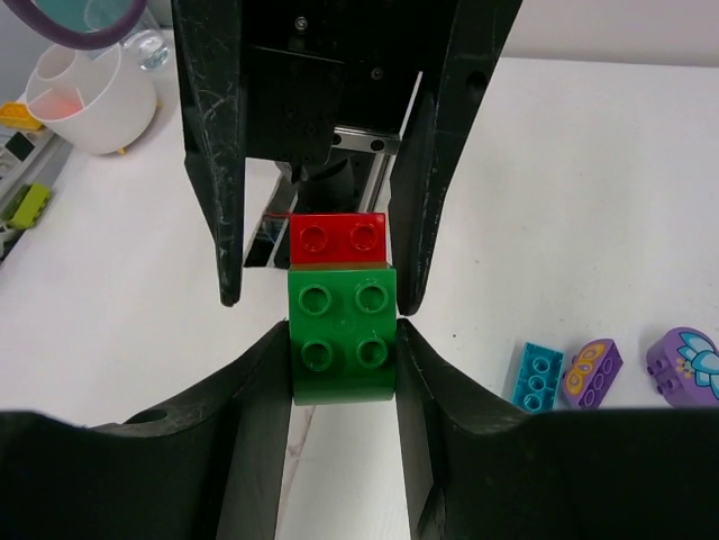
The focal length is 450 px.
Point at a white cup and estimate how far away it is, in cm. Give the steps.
Pixel: (96, 96)
Edge pixels: (65, 139), (122, 45)
Apparent size = sqrt((122 - 65)**2 + (139 - 45)**2) = 110 px
True size ~ 14.2 cm
Distance = focal length * true size / apparent size = 450 * 14.2 / 110 = 58.1 cm
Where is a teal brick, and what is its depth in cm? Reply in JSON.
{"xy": [537, 375], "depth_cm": 36.0}
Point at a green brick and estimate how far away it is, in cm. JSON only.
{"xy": [343, 338], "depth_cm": 13.2}
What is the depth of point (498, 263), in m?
0.435
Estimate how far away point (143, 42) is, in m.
0.696
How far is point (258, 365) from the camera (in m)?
0.102
